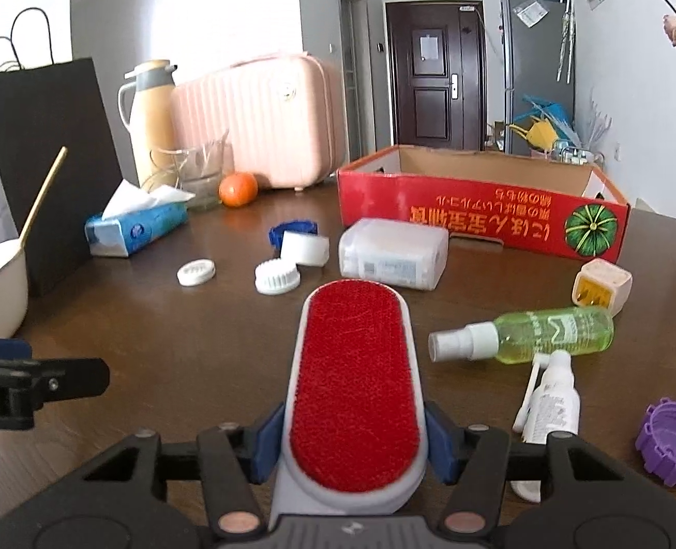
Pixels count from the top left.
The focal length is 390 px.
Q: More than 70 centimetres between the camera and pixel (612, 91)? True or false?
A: True
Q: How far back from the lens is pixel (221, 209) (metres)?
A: 0.604 metres
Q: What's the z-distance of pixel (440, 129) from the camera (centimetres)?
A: 438.1 centimetres
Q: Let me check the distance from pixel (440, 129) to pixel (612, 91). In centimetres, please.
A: 307.5 centimetres
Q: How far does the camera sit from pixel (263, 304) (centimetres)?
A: 31.6 centimetres
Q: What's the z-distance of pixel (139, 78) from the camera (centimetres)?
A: 65.4 centimetres
